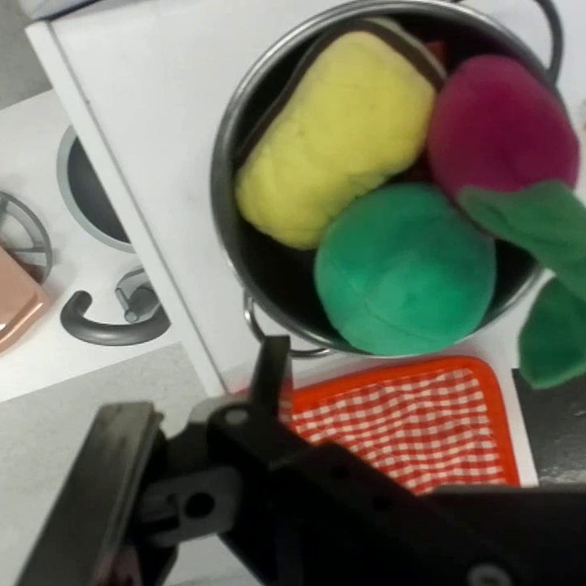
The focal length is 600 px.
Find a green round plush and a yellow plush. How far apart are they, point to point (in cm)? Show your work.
Green round plush: at (406, 268), depth: about 18.2 cm
Yellow plush: at (350, 131), depth: about 18.8 cm
Offset across the image: about 4.7 cm
Depth offset = 18.8 - 18.2 = 0.6 cm
Total distance = sqrt(offset across the image^2 + depth offset^2) = sqrt(4.7^2 + 0.6^2) = 4.7 cm
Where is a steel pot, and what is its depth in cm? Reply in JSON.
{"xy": [225, 163], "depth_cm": 20.1}
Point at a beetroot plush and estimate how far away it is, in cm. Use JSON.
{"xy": [505, 122], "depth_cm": 16.9}
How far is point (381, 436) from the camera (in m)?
0.289
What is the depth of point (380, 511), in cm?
8.1
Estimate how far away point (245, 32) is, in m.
0.232
